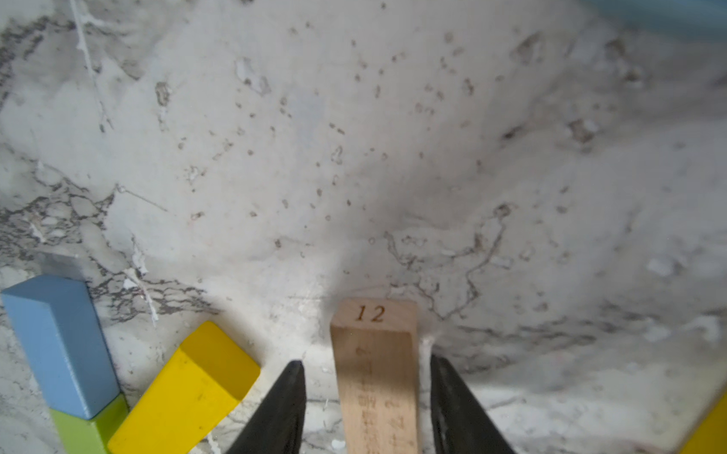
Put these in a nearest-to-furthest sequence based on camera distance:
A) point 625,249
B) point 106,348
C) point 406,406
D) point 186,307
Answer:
point 625,249 < point 406,406 < point 186,307 < point 106,348

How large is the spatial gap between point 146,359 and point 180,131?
107 millimetres

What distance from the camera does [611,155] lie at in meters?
0.068

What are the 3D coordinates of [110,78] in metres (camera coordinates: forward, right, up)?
(0.090, -0.082, 0.045)

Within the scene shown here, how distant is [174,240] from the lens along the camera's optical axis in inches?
4.22

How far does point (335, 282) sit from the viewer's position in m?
0.097

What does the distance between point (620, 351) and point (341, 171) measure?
92mm

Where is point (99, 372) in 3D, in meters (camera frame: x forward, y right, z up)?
(0.137, -0.125, -0.064)

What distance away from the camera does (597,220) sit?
7.3cm

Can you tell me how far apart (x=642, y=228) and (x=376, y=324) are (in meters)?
0.071

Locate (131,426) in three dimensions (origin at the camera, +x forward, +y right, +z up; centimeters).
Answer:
(12.9, -10.2, -8.2)

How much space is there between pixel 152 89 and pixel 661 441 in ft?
0.609

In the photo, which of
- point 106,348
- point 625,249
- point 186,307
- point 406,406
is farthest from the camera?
point 106,348

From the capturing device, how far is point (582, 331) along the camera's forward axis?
0.084 m

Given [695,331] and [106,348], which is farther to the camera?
[106,348]

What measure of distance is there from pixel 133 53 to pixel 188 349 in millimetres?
94

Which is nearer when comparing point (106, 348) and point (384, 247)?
point (384, 247)

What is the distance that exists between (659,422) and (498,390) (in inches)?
1.73

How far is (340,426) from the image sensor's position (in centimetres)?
12.0

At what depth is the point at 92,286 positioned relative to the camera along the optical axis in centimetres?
12.8

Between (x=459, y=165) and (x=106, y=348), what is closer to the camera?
(x=459, y=165)

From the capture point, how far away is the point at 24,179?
0.113 meters

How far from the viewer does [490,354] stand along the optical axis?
0.093 metres
